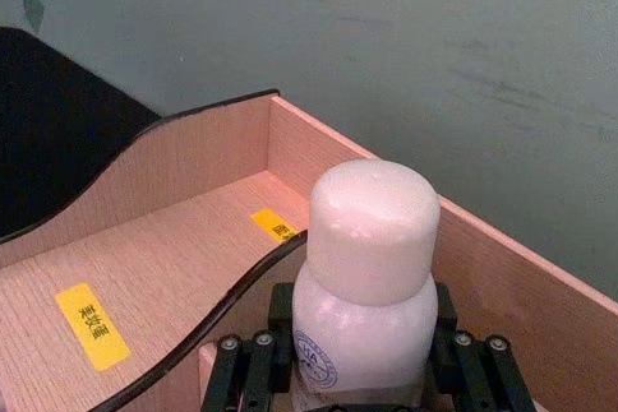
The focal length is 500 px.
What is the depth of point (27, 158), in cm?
46.1
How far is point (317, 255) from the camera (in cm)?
13.0
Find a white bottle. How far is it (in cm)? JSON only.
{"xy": [363, 305], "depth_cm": 12.7}
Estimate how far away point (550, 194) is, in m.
0.294
